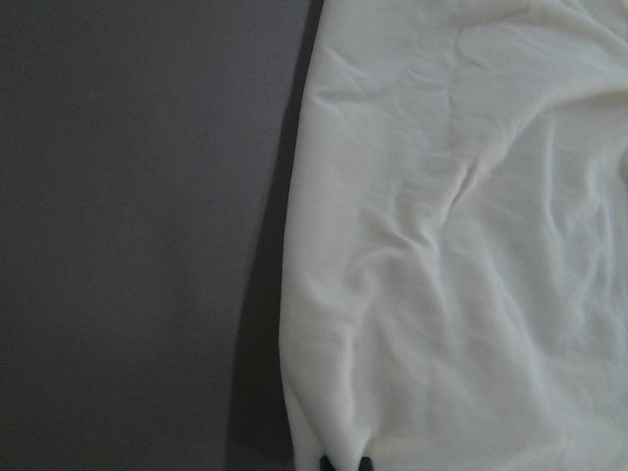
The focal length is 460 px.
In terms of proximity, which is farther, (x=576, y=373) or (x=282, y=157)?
(x=576, y=373)

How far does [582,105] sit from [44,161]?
25.4 cm

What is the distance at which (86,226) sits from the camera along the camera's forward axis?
0.485ft

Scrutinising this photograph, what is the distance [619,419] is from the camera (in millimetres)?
227

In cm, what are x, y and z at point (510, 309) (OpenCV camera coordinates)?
(8.9, 3.2, 20.7)

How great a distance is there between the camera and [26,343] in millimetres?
136

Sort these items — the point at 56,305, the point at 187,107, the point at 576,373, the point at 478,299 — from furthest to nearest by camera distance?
the point at 576,373 > the point at 478,299 > the point at 187,107 > the point at 56,305

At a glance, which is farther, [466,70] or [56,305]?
[466,70]

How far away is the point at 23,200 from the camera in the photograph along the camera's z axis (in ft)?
0.463

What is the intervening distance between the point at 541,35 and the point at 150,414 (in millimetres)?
250

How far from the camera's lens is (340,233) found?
0.584 feet

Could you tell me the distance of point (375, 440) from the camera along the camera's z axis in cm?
15.9

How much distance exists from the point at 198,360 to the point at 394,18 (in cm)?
17.0

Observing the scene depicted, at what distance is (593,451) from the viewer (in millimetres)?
215

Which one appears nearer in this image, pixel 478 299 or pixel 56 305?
pixel 56 305

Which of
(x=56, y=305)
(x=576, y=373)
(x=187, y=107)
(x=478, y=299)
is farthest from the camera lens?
(x=576, y=373)

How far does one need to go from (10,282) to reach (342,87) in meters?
0.140

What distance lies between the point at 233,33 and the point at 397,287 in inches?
4.72

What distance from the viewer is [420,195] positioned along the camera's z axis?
19.6 cm

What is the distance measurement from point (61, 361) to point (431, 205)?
0.489 ft

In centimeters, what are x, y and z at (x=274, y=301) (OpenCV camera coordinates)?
(-1.5, 2.4, 17.1)

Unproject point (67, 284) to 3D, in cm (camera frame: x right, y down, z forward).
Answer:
(-7.8, 1.4, 14.3)

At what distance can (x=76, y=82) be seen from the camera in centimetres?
15.3
